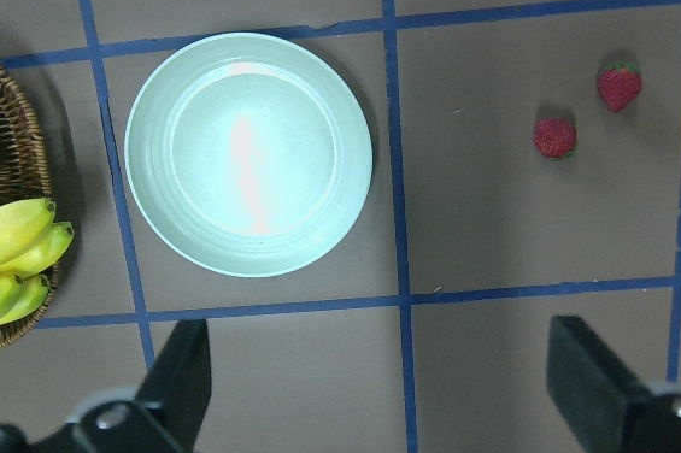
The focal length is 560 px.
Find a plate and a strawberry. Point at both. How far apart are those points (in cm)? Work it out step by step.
Plate: pixel (248, 154), depth ≈ 46.3 cm
Strawberry: pixel (618, 82), depth ≈ 42.2 cm
Difference across the image ≈ 28.8 cm
Depth difference = 46.3 - 42.2 = 4.1 cm
Straight-line distance = √(difference across the image² + depth difference²) = √(28.8² + 4.1²) = 29.1 cm
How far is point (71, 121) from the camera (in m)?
0.468
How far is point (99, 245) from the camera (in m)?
0.495
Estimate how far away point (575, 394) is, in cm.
12.8
